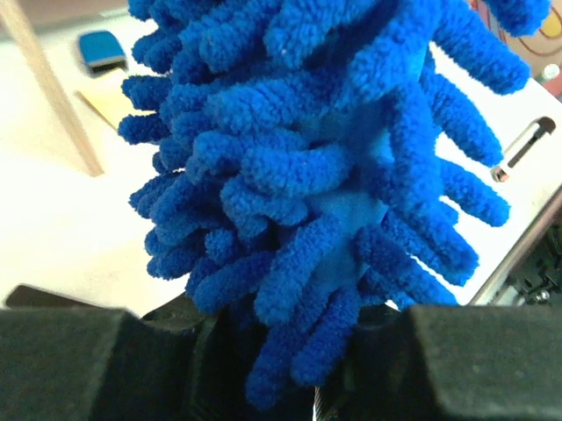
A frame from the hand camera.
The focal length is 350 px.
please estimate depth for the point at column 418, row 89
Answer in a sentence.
Judging by eye, the point at column 418, row 89 is 2.6 in from the camera.
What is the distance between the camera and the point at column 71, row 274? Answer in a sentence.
Looking through the camera, the point at column 71, row 274 is about 11.8 in away.
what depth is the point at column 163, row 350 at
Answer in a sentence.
The distance between the camera and the point at column 163, row 350 comes out to 1.8 in.
